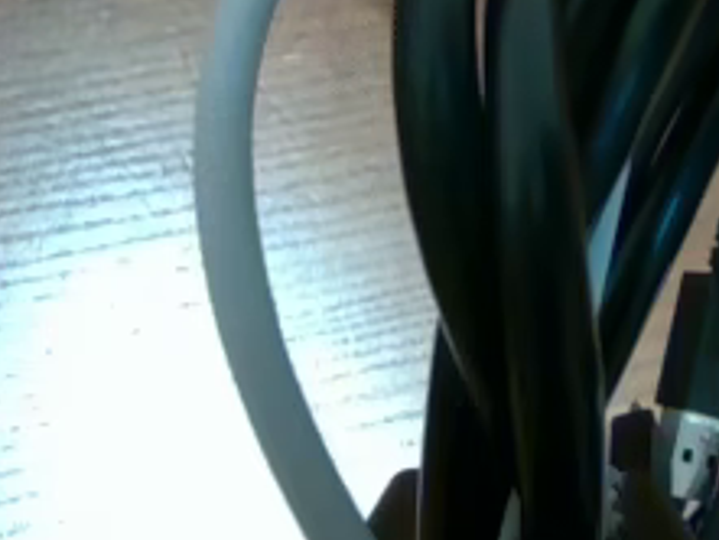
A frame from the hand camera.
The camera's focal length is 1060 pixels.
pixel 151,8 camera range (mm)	229
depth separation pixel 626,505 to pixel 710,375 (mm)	68
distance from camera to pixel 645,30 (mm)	84
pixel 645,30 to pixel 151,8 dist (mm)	164
